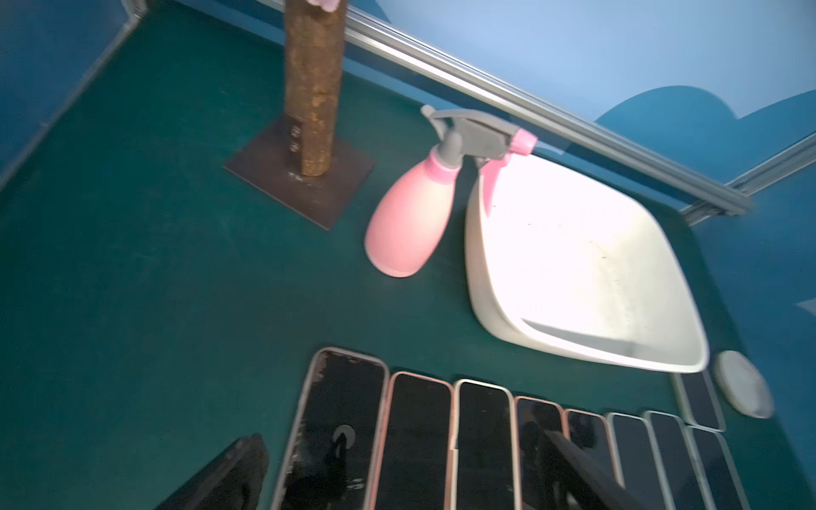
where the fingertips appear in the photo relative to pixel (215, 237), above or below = below
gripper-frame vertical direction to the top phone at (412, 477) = down
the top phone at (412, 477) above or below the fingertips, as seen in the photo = below
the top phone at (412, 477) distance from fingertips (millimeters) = 214
